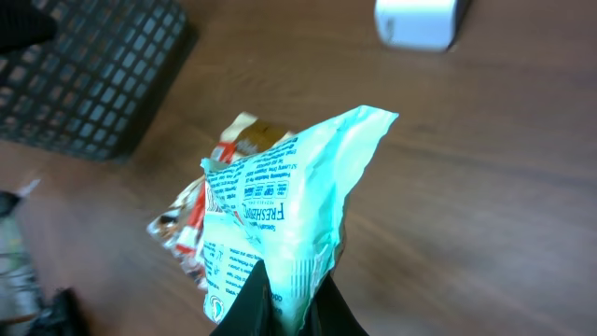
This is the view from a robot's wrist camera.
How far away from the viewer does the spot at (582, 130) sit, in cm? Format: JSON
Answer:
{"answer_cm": 25.9}
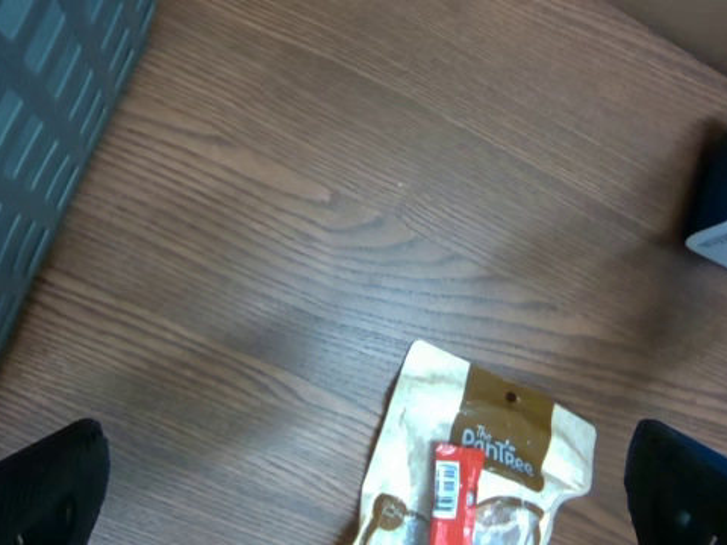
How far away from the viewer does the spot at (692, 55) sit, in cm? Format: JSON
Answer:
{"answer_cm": 42.2}
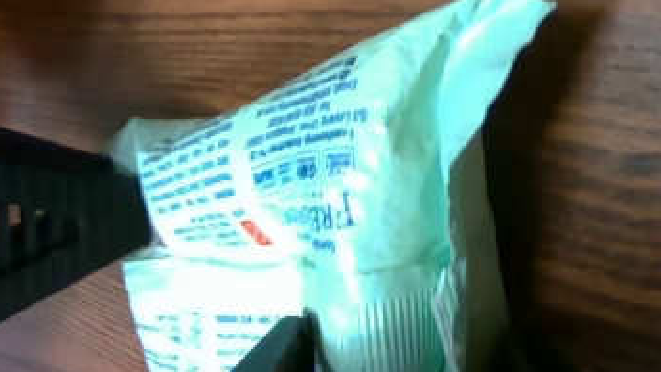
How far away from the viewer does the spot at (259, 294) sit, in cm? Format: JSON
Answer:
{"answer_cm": 12.0}
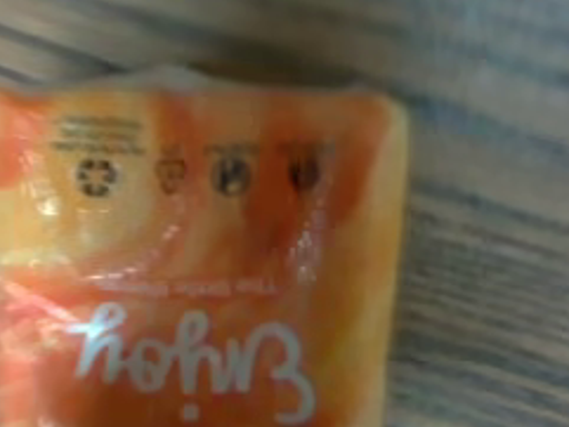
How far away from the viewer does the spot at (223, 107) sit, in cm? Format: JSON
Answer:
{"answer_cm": 9.0}
